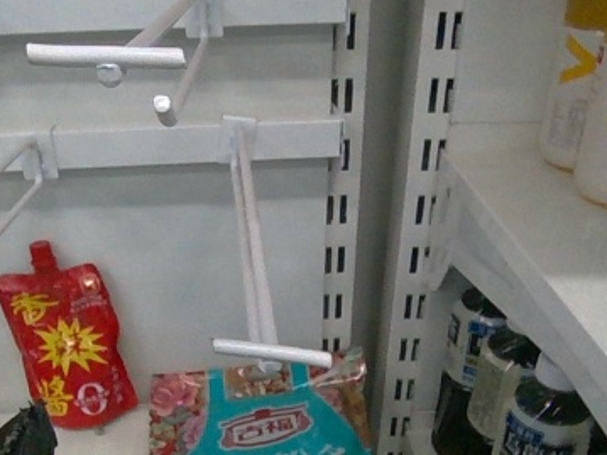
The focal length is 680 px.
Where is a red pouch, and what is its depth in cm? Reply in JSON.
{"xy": [58, 308], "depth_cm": 58.1}
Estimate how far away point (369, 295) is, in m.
0.660
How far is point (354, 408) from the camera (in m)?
0.592
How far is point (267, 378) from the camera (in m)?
0.636
